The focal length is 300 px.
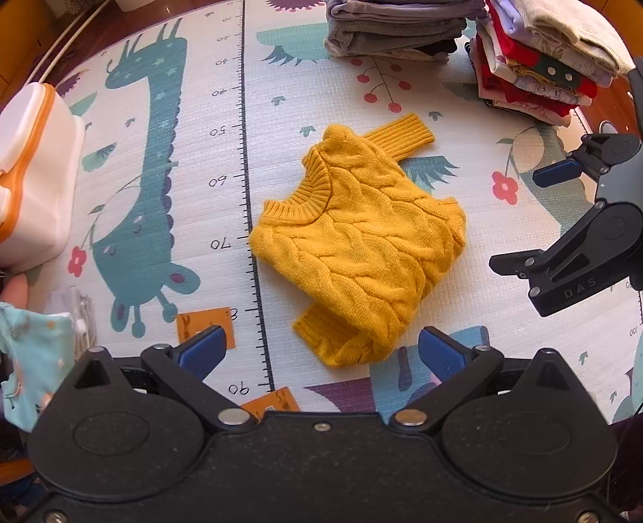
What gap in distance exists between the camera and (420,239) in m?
0.324

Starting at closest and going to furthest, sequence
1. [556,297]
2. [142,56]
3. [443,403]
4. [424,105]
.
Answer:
1. [443,403]
2. [556,297]
3. [424,105]
4. [142,56]

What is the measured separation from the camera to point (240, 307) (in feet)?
1.282

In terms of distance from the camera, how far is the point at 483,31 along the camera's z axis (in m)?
0.356

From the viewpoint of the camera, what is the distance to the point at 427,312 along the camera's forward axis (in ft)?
1.252

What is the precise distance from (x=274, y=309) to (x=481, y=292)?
0.958 ft

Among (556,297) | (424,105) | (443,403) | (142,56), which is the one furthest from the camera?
(142,56)

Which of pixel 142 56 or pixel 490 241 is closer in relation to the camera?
pixel 490 241

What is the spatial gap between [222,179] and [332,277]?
0.816 ft

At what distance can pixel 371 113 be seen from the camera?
45.7 cm

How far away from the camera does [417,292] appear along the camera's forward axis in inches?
12.61

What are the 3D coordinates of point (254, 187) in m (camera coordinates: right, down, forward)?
(-0.101, -0.107, 0.430)

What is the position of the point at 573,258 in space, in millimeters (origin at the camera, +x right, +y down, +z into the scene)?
(149, -1, 132)

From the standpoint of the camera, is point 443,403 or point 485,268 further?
point 485,268

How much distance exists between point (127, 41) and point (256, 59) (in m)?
0.521

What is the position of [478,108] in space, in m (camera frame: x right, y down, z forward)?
(0.292, -0.283, 0.458)

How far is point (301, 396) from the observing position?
1.188 feet

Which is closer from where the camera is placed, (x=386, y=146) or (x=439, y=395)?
(x=439, y=395)

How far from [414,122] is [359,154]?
0.152 meters

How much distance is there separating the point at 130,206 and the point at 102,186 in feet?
0.339

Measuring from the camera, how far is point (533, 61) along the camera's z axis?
0.296 m

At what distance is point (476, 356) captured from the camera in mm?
88

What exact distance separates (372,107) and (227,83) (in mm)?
283
